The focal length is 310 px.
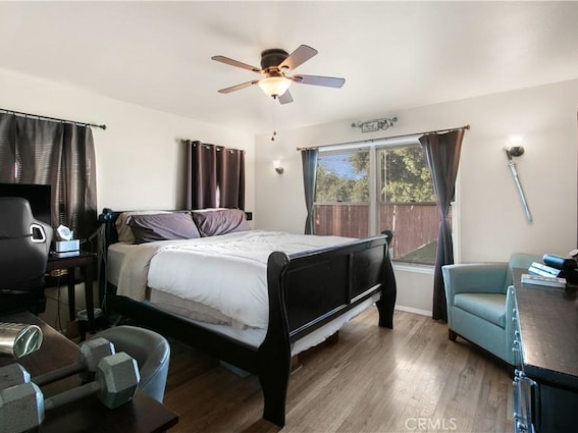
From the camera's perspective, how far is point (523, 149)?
125 inches

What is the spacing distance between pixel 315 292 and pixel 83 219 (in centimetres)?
249

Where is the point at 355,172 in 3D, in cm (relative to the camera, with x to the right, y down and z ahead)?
(90, -60, 436)

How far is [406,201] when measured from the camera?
3.98 metres

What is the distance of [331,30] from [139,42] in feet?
4.41

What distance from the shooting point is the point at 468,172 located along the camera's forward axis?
347 cm

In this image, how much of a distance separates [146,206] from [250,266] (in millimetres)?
2316

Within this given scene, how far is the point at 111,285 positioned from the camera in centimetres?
308

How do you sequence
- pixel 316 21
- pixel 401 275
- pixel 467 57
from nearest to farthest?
pixel 316 21 → pixel 467 57 → pixel 401 275

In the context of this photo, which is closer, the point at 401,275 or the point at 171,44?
the point at 171,44

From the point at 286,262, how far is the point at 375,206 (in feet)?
8.77

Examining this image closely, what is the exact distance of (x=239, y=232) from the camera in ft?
13.2

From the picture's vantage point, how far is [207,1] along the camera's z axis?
5.78ft

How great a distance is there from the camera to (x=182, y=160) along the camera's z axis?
13.5 ft

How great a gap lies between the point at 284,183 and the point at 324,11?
3.10 metres

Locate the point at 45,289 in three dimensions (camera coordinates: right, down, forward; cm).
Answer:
(-230, 69, 285)

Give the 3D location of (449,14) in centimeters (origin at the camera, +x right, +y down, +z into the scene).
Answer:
(96, -122, 194)

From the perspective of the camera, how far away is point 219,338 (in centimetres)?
208

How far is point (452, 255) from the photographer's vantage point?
11.4 ft

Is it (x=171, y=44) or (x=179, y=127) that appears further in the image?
(x=179, y=127)

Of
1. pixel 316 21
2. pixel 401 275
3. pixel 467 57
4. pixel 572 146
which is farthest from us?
pixel 401 275

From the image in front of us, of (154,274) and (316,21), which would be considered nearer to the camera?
(316,21)

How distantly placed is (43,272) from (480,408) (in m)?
3.06
